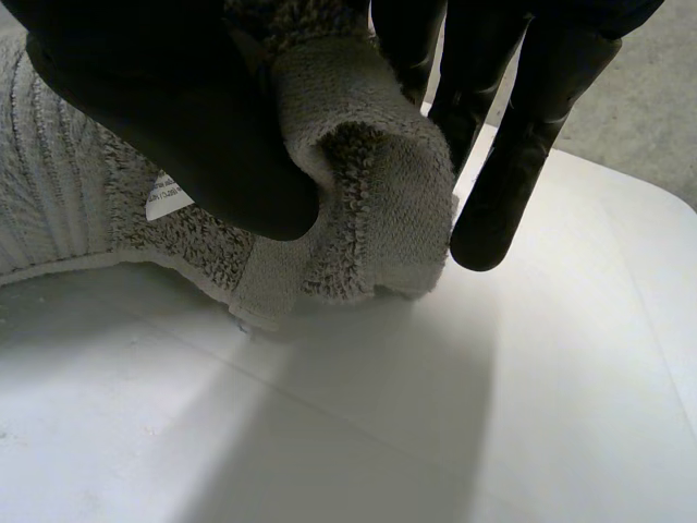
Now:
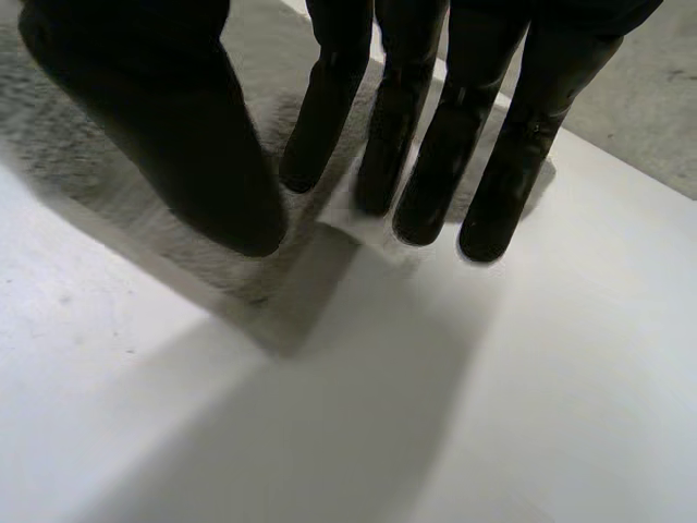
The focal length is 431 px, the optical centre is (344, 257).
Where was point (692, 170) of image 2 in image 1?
[574, 131]
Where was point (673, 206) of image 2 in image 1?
[565, 166]
